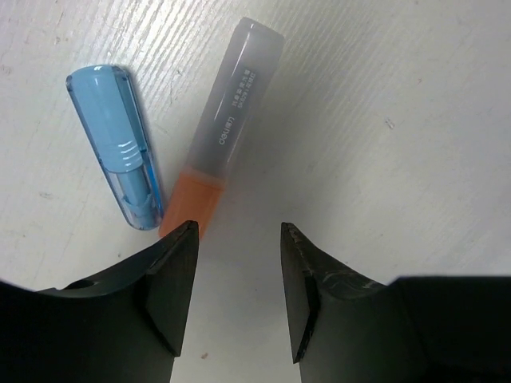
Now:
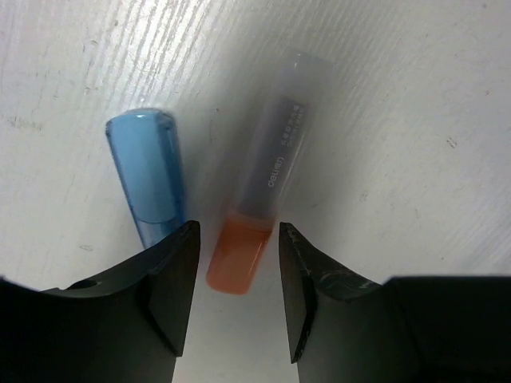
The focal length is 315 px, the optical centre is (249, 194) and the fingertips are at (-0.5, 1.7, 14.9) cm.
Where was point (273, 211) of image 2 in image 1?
[224, 169]
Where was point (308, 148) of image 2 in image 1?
[261, 113]
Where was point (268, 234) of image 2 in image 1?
[220, 191]
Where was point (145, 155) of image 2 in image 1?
[110, 104]
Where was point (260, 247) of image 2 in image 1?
[211, 203]
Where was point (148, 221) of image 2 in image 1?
[116, 171]
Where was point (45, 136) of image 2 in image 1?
[14, 80]
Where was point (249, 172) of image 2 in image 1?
[203, 130]
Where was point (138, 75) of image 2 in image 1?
[107, 31]
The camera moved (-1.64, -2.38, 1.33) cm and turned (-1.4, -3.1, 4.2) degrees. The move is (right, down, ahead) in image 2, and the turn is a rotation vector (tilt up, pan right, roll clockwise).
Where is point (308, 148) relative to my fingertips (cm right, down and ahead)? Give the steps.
Same point in image 1: (261, 113)
Lens distortion: small
With the camera's turn undone = (261, 113) rotated by (1.4, 3.1, -4.2) degrees = (272, 103)
Shift in y = 103 - 148 = -45 px
Pixels from centre = 103 - 194 = -91 px
Depth = (focal length × move down - pixels from centre × move ahead) / shift = (315 × (-2.38) - (-91) × 1.33) / (-45) = (-749.7 - (-121.03)) / (-45) = -628.67 / (-45) = 14.0 cm
Right of the camera = (x - centre x) × depth / focal length = (308 - 249) × 14.0 / 315 = 2.6 cm
Down from the camera = (y - centre y) × depth / focal length = (148 - 194) × 14.0 / 315 = -2.0 cm
From the fingertips = (right, down, depth) - fingertips = (2.6, -2.0, 14.0) - (-0.5, 1.7, 14.9) = (3.1, -3.7, -0.9) cm
Would the fingertips close on that exact spot? no
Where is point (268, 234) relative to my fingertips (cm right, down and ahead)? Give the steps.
Same point in image 1: (220, 191)
Lens distortion: small
With the camera's turn undone = (220, 191) rotated by (1.4, 3.1, -4.2) degrees = (237, 185)
Shift in y = 185 - 234 = -49 px
Pixels from centre = 185 - 194 = -9 px
Depth = (focal length × move down - pixels from centre × move ahead) / shift = (315 × (-2.38) - (-9) × 1.33) / (-49) = (-749.7 - (-11.97)) / (-49) = -737.73 / (-49) = 15.1 cm
Right of the camera = (x - centre x) × depth / focal length = (268 - 249) × 15.1 / 315 = 0.9 cm
Down from the camera = (y - centre y) × depth / focal length = (234 - 194) × 15.1 / 315 = 1.9 cm
From the fingertips = (right, down, depth) - fingertips = (0.9, 1.9, 15.1) - (-0.5, 1.7, 14.9) = (1.4, 0.2, 0.2) cm
Would the fingertips close on that exact spot? yes
